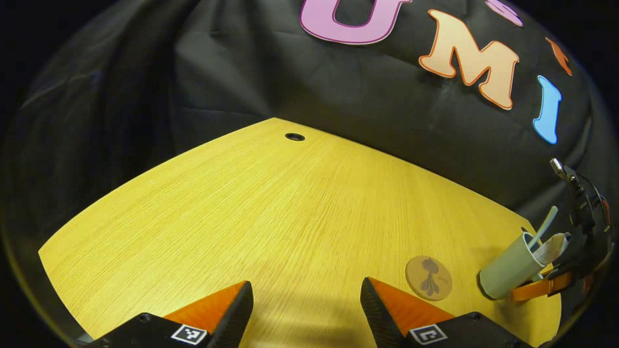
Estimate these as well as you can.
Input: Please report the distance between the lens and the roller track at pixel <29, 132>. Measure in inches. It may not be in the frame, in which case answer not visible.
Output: not visible
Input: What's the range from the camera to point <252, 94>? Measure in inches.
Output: The image puts point <252, 94> at a depth of 24 inches.
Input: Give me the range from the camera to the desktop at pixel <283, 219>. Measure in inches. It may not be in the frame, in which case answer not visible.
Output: The depth of the desktop at pixel <283, 219> is 10 inches.
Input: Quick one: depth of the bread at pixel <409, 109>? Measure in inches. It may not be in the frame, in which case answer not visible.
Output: not visible
